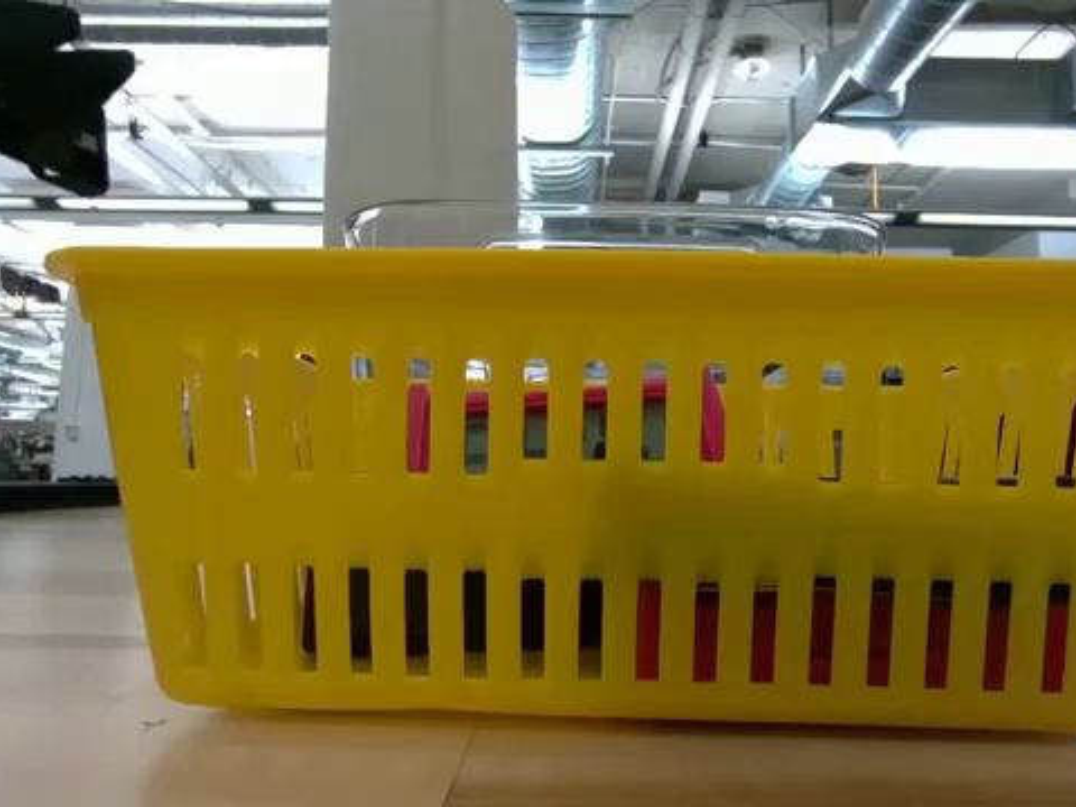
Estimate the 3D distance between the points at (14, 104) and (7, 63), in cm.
6.0
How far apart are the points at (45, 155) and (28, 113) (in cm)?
2.1
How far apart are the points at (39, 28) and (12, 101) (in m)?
0.071
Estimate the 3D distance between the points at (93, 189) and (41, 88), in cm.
6.9
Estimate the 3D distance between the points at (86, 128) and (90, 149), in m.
0.012
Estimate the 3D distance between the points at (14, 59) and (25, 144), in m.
0.060
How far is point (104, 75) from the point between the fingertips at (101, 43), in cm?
1.9
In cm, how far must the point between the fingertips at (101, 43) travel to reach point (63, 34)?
2.0
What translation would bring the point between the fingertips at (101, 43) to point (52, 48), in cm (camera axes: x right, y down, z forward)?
-1.1, 0.9, -1.5
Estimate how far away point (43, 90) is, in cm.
34.8
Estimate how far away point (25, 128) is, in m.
0.351
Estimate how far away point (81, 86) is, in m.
0.342
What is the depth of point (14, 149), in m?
0.353
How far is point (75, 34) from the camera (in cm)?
30.7
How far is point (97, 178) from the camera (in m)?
0.419
